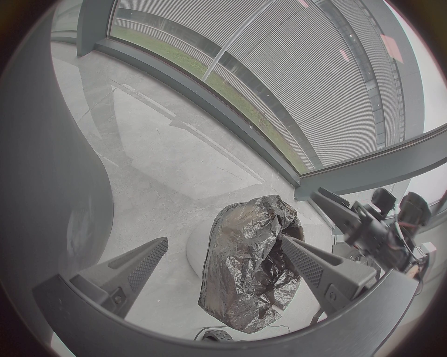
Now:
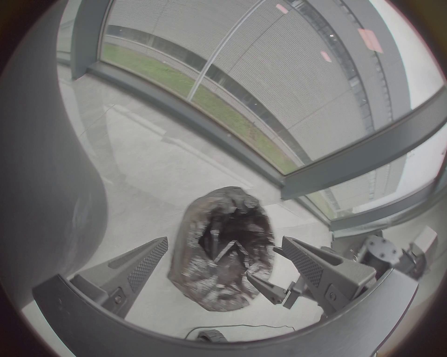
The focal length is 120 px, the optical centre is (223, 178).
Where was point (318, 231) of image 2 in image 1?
[322, 234]
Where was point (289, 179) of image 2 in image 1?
[303, 179]
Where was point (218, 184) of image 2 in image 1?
[236, 180]
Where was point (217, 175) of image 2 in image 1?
[235, 170]
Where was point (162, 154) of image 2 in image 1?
[176, 142]
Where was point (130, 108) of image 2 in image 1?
[141, 87]
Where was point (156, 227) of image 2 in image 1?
[166, 227]
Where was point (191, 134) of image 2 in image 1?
[209, 122]
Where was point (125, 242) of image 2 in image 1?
[130, 244]
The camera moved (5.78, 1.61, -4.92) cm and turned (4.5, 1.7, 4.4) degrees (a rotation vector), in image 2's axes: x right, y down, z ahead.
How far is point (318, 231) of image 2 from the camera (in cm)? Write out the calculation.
In image 1: (322, 234)
Lens distortion: too large to triangulate
Depth by eye: about 104.3 cm
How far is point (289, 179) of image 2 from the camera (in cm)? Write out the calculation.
In image 1: (303, 179)
Lens distortion: too large to triangulate
Depth by eye: about 71.0 cm
